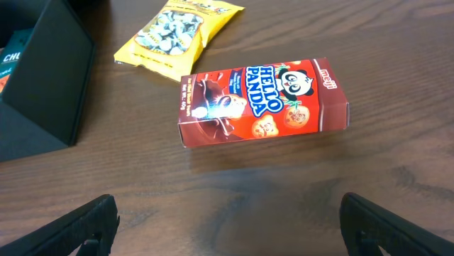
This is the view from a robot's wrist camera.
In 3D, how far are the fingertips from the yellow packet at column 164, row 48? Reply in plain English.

The straight-line distance between the gripper tips and the yellow packet at column 164, row 48 is 0.236 m.

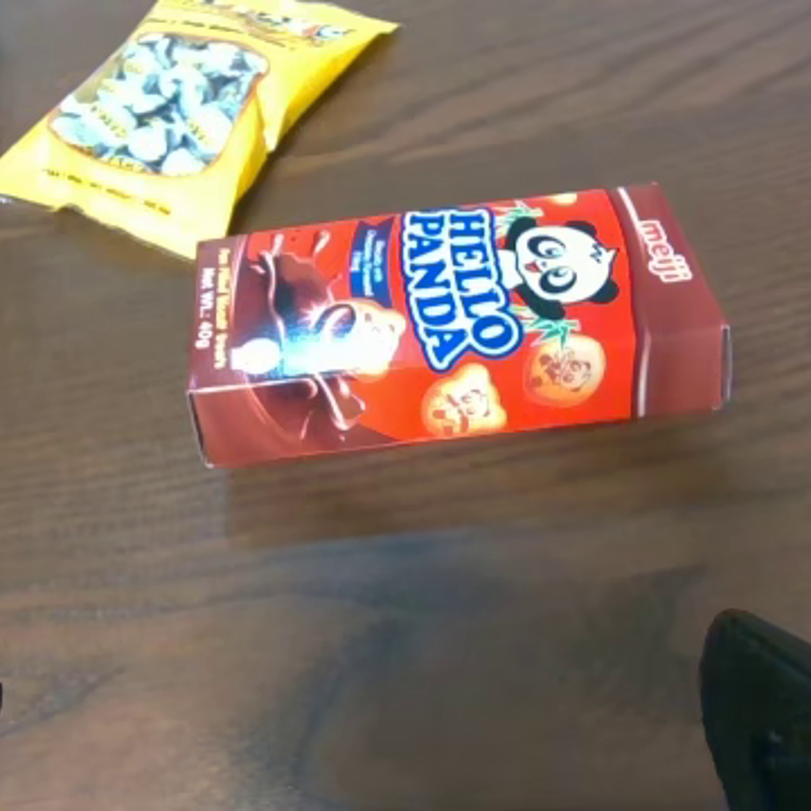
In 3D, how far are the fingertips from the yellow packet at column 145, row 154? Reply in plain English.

The straight-line distance between the gripper tips and the yellow packet at column 145, row 154 is 0.237 m.

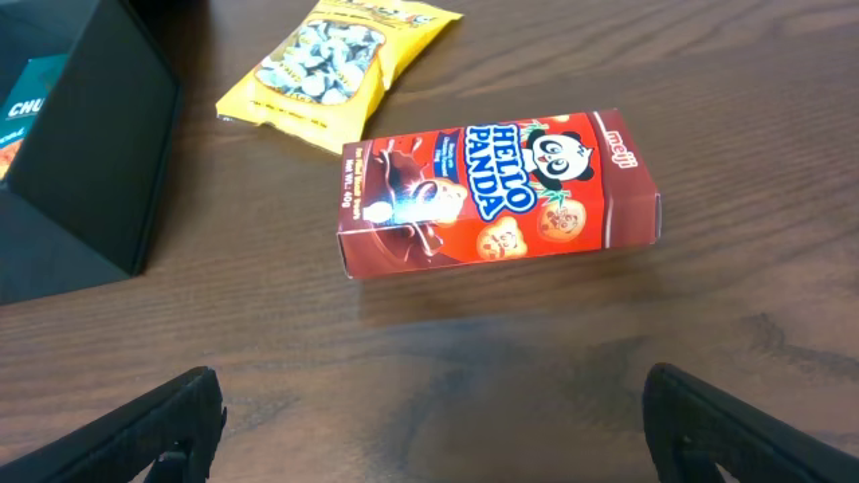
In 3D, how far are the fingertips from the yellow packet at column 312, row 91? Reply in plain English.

The straight-line distance between the gripper tips and the yellow packet at column 312, row 91 is 0.237 m.

